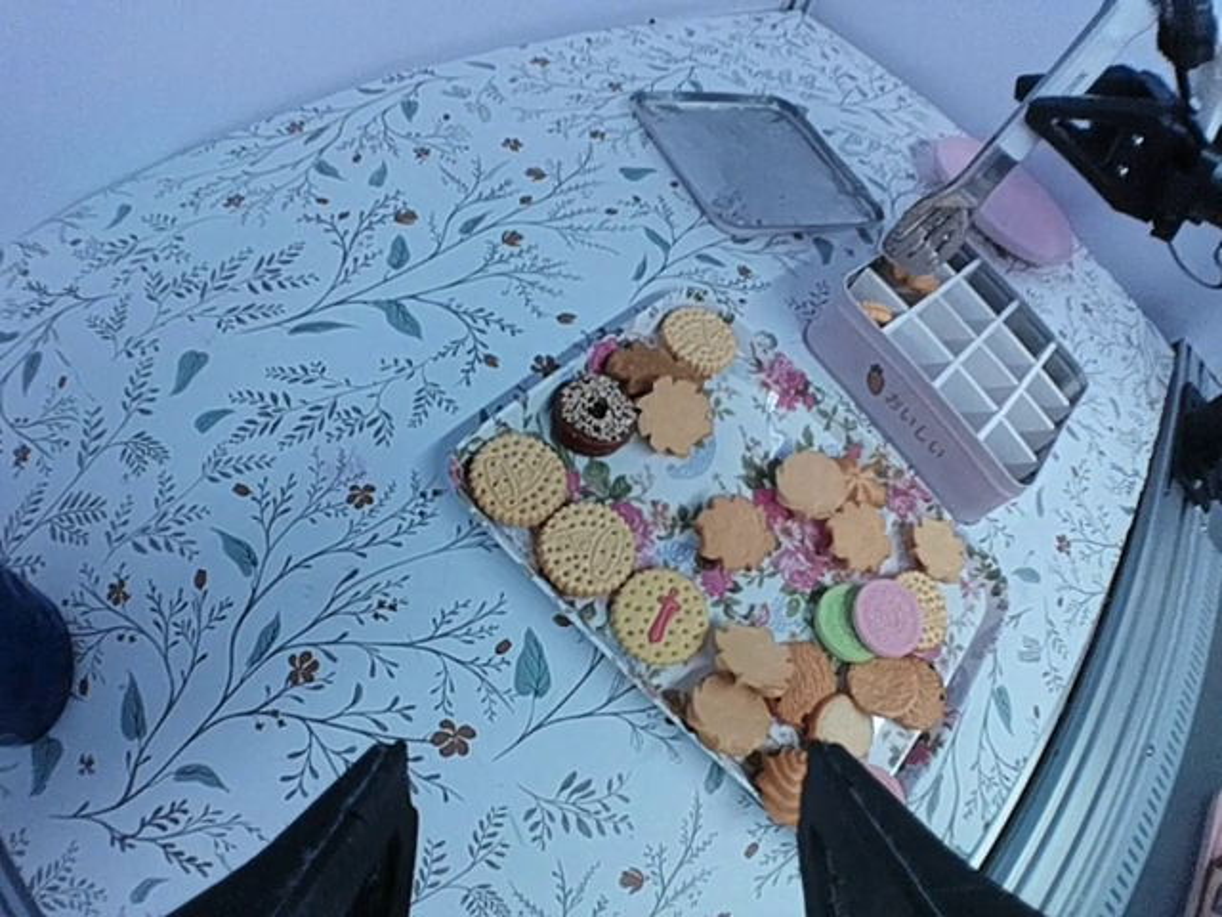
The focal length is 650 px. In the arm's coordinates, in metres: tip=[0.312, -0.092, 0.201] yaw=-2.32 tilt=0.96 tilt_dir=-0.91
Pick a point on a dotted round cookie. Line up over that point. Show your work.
Dotted round cookie: at (587, 545)
Where the gripper would land: (508, 774)
Offset right in the picture ≈ 0.032 m
Offset up in the picture ≈ 0.109 m
Picture right, in the arm's axes = (cos(yaw), sin(yaw)) = (cos(-2.32), sin(-2.32)) = (-0.681, -0.732)
Picture up, in the arm's axes = (-sin(yaw), cos(yaw)) = (0.732, -0.681)
Move = offset right × picture right + offset up × picture up = 0.032 × (-0.681, -0.732) + 0.109 × (0.732, -0.681) = (0.058, -0.098) m
New position = tip + move = (0.312, -0.092) + (0.058, -0.098) = (0.370, -0.190) m
Length of the move = √(0.058² + (-0.098)²) = 0.114 m
Already lined up (within 0.02 m)? 0.114 ≥ 0.02, so no
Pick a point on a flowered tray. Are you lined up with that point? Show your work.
Flowered tray: at (774, 411)
Where the gripper would land: (508, 774)
Offset right in the picture ≈ 0.150 m
Offset up in the picture ≈ 0.208 m
Picture right, in the arm's axes = (cos(yaw), sin(yaw)) = (cos(-2.32), sin(-2.32)) = (-0.681, -0.732)
Picture up, in the arm's axes = (-sin(yaw), cos(yaw)) = (0.732, -0.681)
Move = offset right × picture right + offset up × picture up = 0.150 × (-0.681, -0.732) + 0.208 × (0.732, -0.681) = (0.050, -0.251) m
New position = tip + move = (0.312, -0.092) + (0.050, -0.251) = (0.362, -0.343) m
Length of the move = √(0.050² + (-0.251)²) = 0.256 m
Lined up (within 0.02 m)? 0.256 ≥ 0.02, so no
